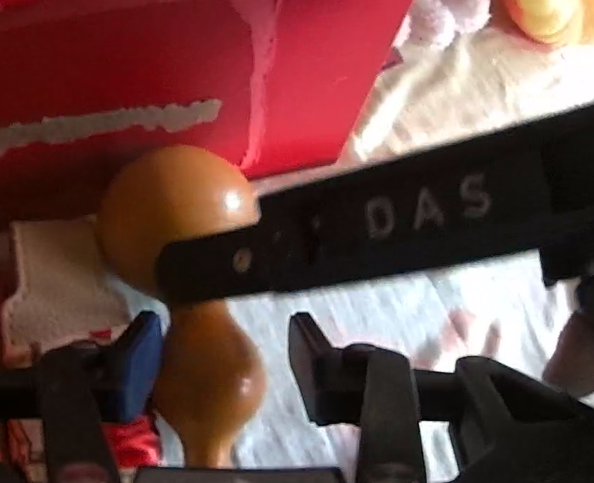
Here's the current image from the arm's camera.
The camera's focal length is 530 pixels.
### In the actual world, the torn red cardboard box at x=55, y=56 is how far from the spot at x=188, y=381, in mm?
96mm

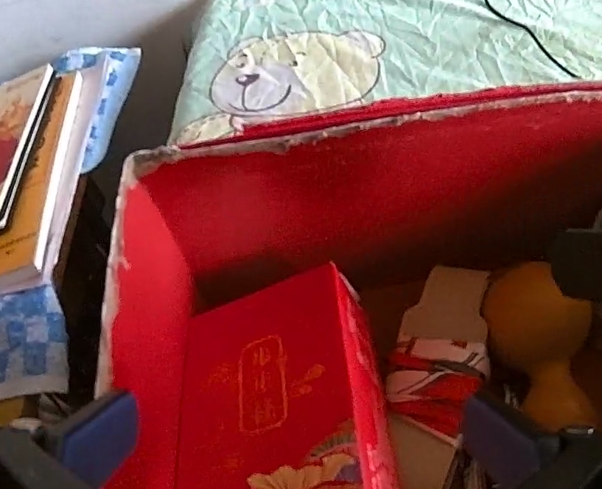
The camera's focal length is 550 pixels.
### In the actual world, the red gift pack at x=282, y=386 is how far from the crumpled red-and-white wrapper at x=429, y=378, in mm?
71mm

